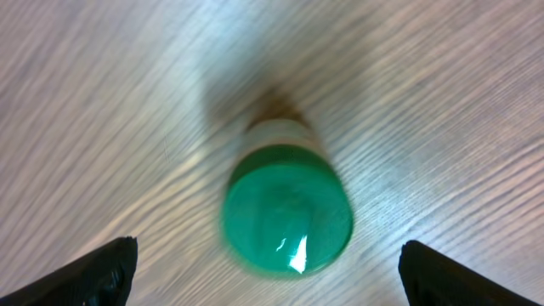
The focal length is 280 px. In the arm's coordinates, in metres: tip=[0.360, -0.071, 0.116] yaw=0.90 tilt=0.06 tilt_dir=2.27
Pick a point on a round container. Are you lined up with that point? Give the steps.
Round container: at (287, 216)
Where the gripper would land: (268, 204)
Gap right in the image ≈ 0.009 m
Gap up in the image ≈ -0.006 m
Image right, in the arm's axes = (cos(yaw), sin(yaw)) = (cos(0.90), sin(0.90)) = (0.622, 0.783)
Image up, in the arm's axes = (-sin(yaw), cos(yaw)) = (-0.783, 0.622)
Move = gap right × image right + gap up × image up = 0.009 × (0.622, 0.783) + (-0.006) × (-0.783, 0.622) = (0.010, 0.003) m
Target = tip + move = (0.360, -0.071) + (0.010, 0.003) = (0.370, -0.068) m
Distance to move = √(0.010² + 0.003²) = 0.010 m
Lined up (within 0.02 m)? 0.010 < 0.02, so yes
